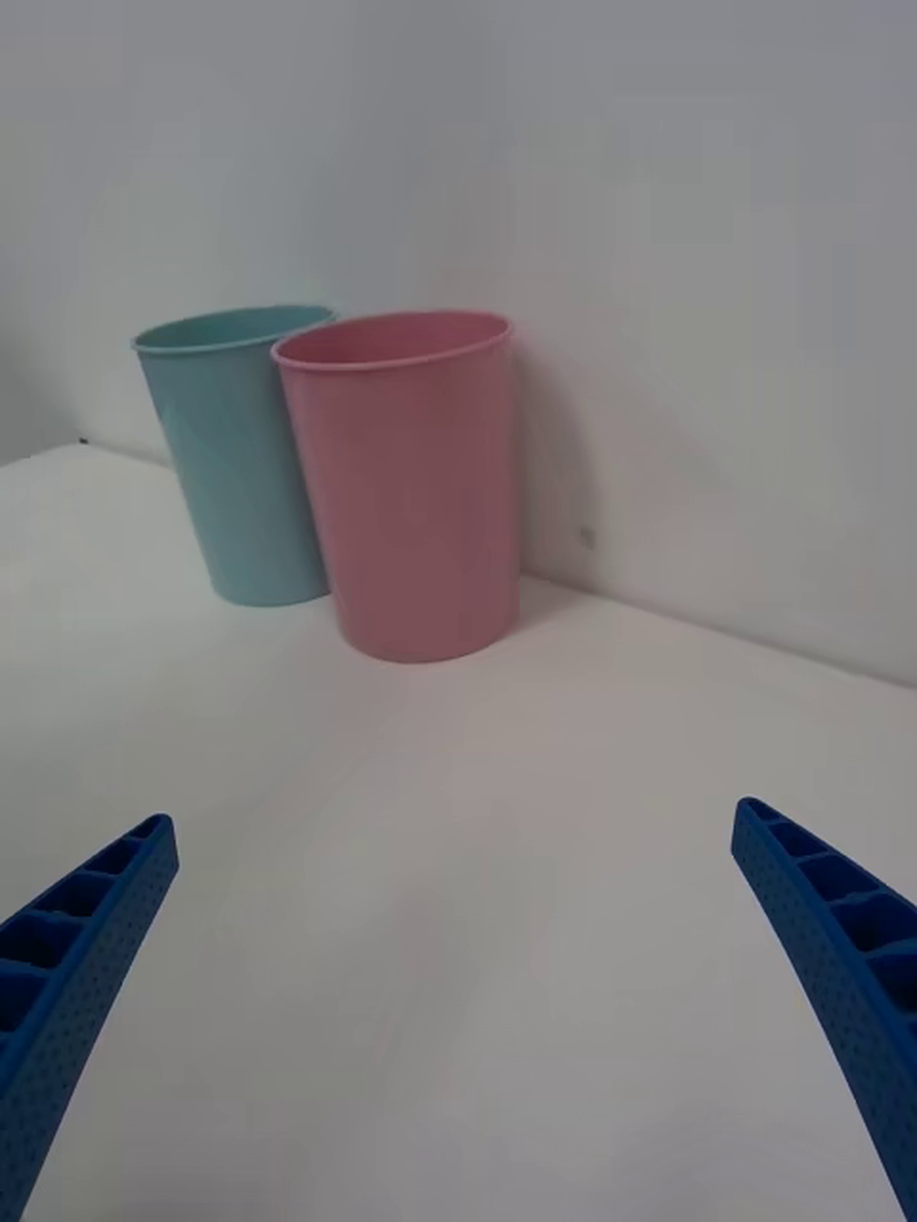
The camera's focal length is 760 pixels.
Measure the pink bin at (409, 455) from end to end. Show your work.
Real size ~ 26.5 cm
Endpoints: (391, 316), (410, 661)
Size in pixels = sqrt((410 - 391)**2 + (661 - 316)**2) = 346 px
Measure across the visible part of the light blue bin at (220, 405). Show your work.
Real size ~ 26.0 cm
Endpoints: (233, 310), (233, 602)
Size in pixels = 602 - 310 = 292 px
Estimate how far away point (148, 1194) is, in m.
0.282
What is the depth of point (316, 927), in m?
0.377
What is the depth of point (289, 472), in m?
0.590
